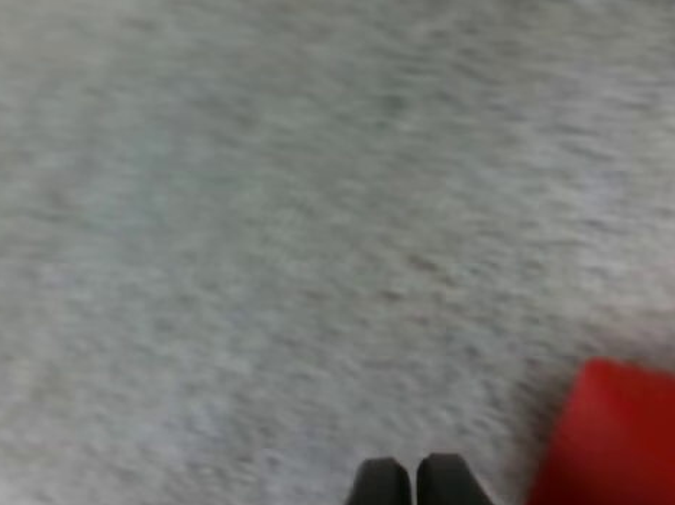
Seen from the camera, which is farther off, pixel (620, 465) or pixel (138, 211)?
That would be pixel (138, 211).
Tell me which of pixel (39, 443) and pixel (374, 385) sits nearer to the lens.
Pixel (374, 385), I think.
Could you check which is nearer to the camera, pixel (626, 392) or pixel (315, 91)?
Pixel (626, 392) is closest.
